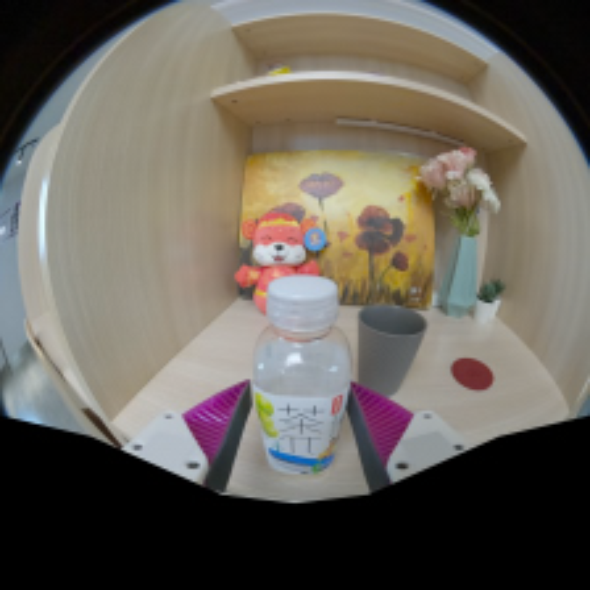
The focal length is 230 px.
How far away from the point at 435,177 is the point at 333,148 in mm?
290

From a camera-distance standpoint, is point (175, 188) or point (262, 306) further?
point (262, 306)

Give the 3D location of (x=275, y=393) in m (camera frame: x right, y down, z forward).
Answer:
(-0.012, 0.057, 0.123)

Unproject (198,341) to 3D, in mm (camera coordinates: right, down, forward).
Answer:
(-184, 89, 404)

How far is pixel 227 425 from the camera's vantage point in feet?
0.32

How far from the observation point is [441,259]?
565 mm

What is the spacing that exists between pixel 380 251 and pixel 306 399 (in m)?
0.47

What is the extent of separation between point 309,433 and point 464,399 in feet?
0.85

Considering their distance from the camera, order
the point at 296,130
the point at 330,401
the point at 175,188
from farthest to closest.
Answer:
the point at 296,130, the point at 175,188, the point at 330,401

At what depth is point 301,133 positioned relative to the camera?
532 millimetres

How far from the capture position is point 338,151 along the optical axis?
1.654 feet

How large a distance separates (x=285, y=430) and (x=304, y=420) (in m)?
0.02

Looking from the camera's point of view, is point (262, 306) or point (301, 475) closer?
point (301, 475)

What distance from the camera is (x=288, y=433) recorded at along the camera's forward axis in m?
0.13

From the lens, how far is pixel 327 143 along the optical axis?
53.1cm

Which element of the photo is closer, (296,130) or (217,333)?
(217,333)

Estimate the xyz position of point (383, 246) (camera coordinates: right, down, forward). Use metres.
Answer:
(0.208, -0.114, 0.514)

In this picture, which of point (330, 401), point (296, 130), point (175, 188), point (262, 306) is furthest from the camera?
point (296, 130)

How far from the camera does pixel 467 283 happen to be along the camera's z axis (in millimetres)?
433

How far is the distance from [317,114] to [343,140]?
0.351 ft

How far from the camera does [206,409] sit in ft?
0.36

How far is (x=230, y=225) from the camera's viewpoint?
52.9cm

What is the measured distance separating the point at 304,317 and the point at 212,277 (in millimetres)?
399
